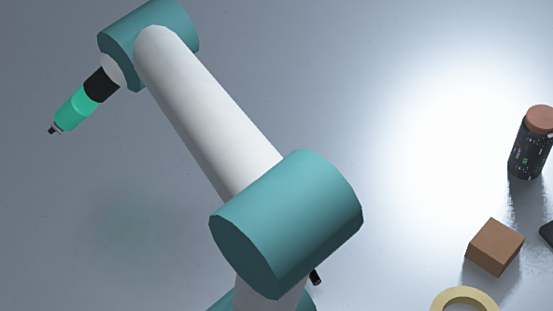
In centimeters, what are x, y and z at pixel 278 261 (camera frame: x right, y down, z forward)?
(0.2, 10.1, 75.1)

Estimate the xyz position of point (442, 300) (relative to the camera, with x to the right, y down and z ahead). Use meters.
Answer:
(0.267, 0.233, 1.281)

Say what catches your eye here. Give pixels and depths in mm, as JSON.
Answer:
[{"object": "jar", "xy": [533, 142], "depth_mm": 1357}, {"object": "box", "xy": [494, 247], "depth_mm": 1313}]

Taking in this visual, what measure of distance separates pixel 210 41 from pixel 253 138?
82.9 centimetres

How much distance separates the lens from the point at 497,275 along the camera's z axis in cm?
132.3

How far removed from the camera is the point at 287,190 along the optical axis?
2.545ft

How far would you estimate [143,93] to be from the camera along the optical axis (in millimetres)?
1596

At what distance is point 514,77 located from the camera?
1.597m

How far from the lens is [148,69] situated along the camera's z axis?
1.102 meters

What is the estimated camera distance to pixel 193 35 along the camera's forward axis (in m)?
1.221

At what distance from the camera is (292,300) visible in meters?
0.922

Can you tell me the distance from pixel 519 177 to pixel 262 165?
755 millimetres

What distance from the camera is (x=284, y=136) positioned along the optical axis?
1521 mm
